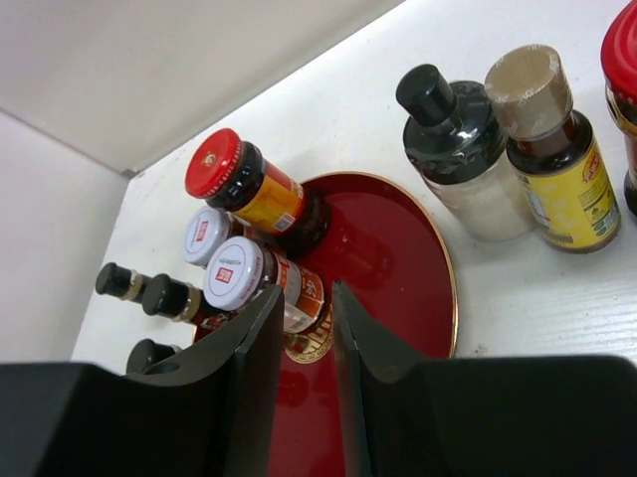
find the forward offset of the slim bottle located at (551,146) from the fingertips along the tool axis
Roughly 2.4 inches.
how far to the red-capped jar located at (229,173) from the fingertips
Roughly 7.5 inches.
what sideways move puts the gripper in line with the slim bottle located at (551,146)?
Right 4.3 inches.
